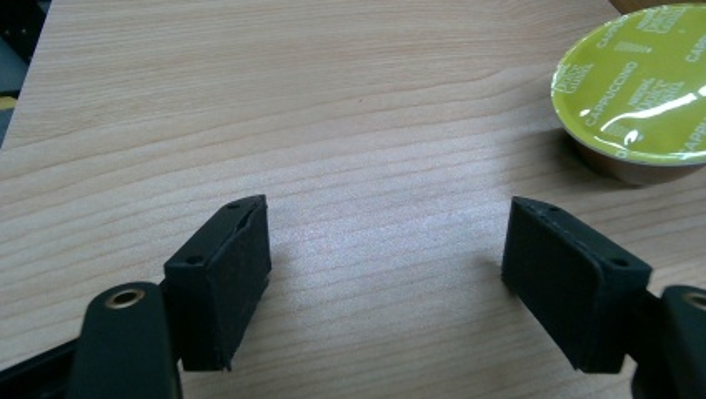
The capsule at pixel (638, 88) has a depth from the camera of 10 cm.
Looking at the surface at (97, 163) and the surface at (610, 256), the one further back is the surface at (97, 163).
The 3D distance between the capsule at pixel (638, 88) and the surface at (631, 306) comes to 7 cm.
